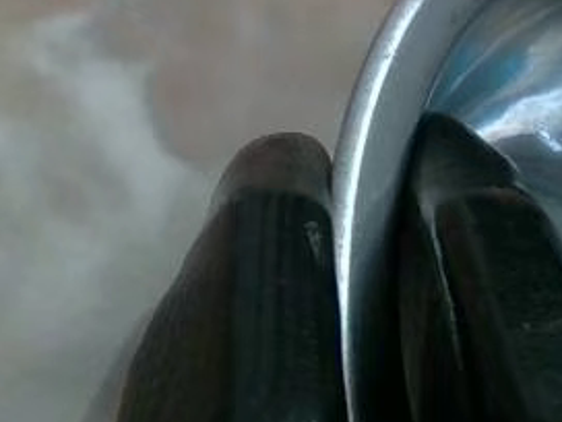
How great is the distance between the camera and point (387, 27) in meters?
0.088

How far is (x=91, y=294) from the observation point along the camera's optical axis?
0.425 ft

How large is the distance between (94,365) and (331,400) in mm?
72

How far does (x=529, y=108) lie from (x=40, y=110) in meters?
0.082

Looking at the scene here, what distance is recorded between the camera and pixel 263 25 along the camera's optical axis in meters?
0.158

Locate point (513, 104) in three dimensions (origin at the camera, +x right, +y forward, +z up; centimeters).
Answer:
(3.9, 13.9, 1.8)

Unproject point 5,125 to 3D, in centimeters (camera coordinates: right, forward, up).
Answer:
(-4.5, 13.5, 1.4)

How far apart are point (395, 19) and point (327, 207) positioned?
25 mm

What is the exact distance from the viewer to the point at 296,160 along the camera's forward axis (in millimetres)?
83

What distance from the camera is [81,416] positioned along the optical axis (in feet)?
0.402

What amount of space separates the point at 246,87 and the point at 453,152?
0.254 ft

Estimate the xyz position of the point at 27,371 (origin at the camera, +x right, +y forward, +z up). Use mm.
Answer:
(-36, 123, -22)

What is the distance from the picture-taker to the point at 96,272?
131mm

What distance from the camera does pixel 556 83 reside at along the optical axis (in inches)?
5.38

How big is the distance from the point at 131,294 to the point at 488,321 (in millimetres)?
79

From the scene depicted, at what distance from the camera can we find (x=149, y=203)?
13.8 cm

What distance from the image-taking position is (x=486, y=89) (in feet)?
0.440
